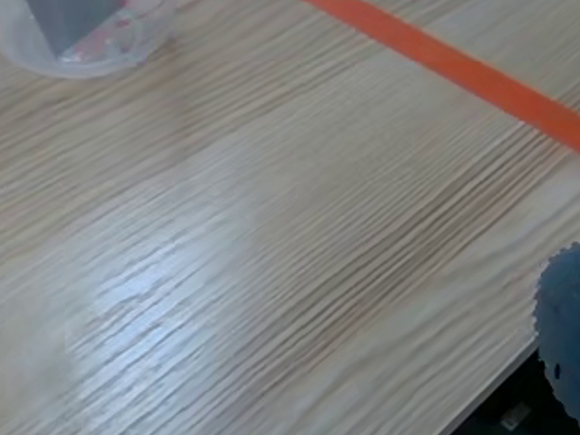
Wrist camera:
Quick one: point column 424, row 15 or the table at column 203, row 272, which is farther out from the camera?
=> Point column 424, row 15.
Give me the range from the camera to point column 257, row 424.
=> 19.2 cm.
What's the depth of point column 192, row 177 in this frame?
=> 25.6 cm.
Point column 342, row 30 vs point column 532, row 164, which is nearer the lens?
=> Point column 532, row 164.
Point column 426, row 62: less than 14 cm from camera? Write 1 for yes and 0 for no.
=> 0
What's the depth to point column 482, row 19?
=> 34.2 cm.
